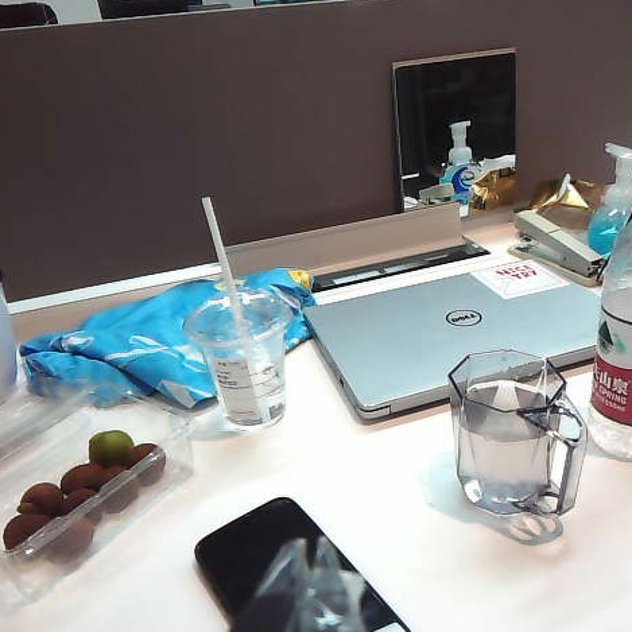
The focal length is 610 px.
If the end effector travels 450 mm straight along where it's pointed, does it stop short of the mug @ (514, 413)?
No
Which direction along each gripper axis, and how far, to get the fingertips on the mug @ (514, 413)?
The gripper should go 4.0 in right, 6.7 in down and 10.2 in forward.
